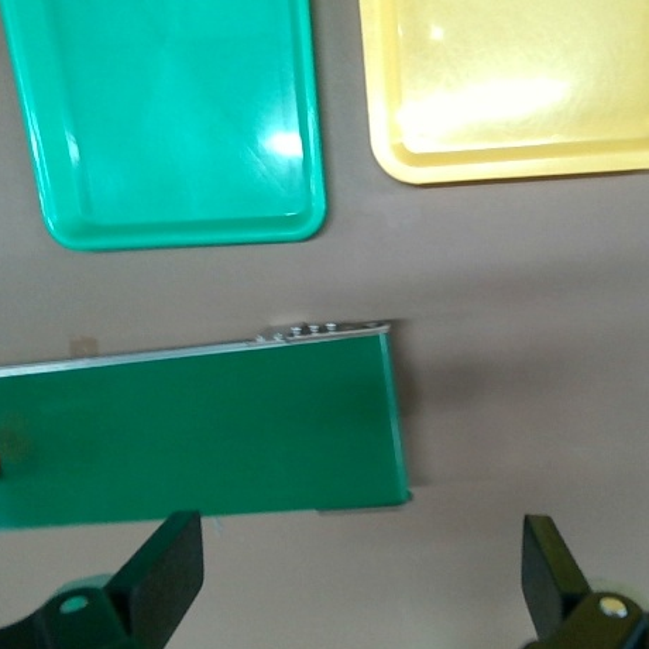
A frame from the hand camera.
### To get the yellow tray at <495, 83> out of the picture by the shortest sideways route, do I slide it right or left?
right

### Which side of the image is free of the yellow tray at <495, 83>, left or right?
left

